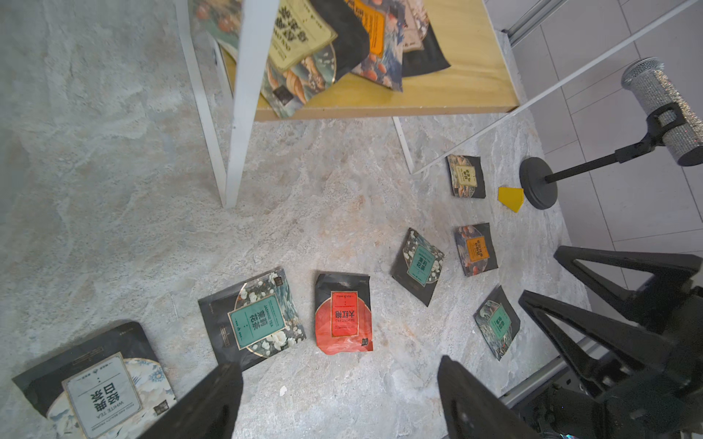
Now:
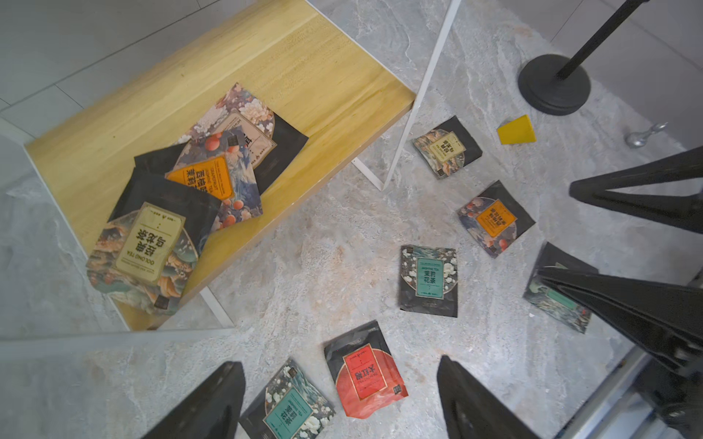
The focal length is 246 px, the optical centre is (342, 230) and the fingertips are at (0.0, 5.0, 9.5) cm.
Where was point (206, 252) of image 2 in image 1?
[337, 85]
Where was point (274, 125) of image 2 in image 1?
[427, 32]
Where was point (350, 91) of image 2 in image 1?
[481, 61]
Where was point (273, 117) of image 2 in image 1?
[428, 25]
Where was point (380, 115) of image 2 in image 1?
[495, 96]
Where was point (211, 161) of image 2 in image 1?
[372, 11]
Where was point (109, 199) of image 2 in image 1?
out of view
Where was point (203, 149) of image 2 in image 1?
out of view
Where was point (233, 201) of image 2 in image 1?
[379, 61]
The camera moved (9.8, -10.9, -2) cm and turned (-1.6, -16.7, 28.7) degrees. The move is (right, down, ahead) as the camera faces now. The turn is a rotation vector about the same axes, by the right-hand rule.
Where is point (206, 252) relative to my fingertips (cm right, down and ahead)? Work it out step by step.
Match in image 1: (337, 85)
Lens distortion: small
With the camera's turn undone = (337, 85) rotated by (1.6, 16.7, -28.7) degrees = (335, 80)
Parallax in y = 80 - 252 = -172 px
Pixels from centre = 80 - 230 = -150 px
Depth = (focal length * move down - pixels from centre * move ahead) / parallax = (246 * (-10.9) - (-150) * (-2)) / (-172) = (-2681.4 - 300) / (-172) = -2981.4 / (-172) = 17.3 cm
Right of the camera ≈ -9.5 cm
Down from the camera ≈ 1.4 cm
Offset = (right, down, depth) - fingertips = (-9.5, 1.4, 17.3) - (0.0, 5.0, 9.5) = (-9.5, -3.6, 7.8) cm
Between the fingers? no
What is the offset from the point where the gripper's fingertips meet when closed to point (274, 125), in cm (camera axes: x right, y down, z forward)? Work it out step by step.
Match in image 1: (427, 32)
Lens distortion: small
With the camera's turn undone = (427, 32) rotated by (1.6, 16.7, -28.7) degrees = (390, -35)
Parallax in y = -35 - 125 = -160 px
Pixels from centre = -35 - 230 = -265 px
Depth = (focal length * move down - pixels from centre * move ahead) / parallax = (246 * (-10.9) - (-265) * (-2)) / (-160) = (-2681.4 - 530) / (-160) = -3211.4 / (-160) = 20.1 cm
Right of the camera ≈ -5.5 cm
Down from the camera ≈ -8.0 cm
Offset = (right, down, depth) - fingertips = (-5.5, -8.0, 20.1) - (0.0, 5.0, 9.5) = (-5.5, -13.0, 10.6) cm
Between the fingers? no
